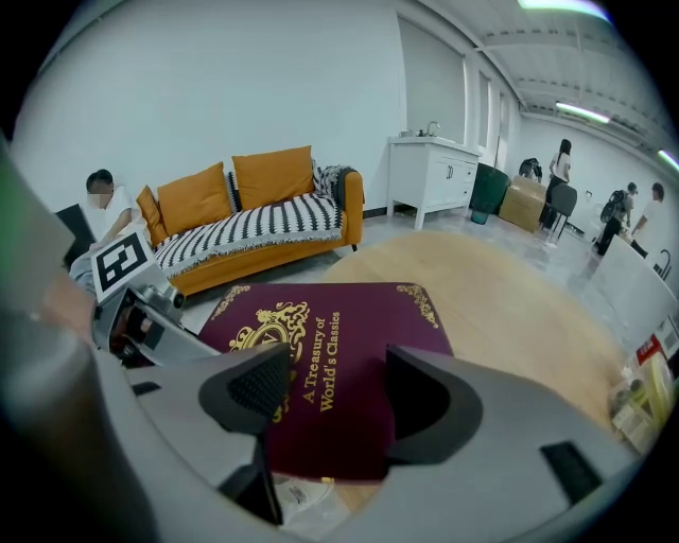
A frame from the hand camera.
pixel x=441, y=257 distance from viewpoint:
272 mm
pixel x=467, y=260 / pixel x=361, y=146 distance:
1443 mm
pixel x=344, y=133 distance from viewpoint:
1102 mm
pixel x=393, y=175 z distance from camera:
1425 mm
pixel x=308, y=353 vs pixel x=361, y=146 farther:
pixel x=361, y=146
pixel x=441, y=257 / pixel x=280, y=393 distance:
317 mm
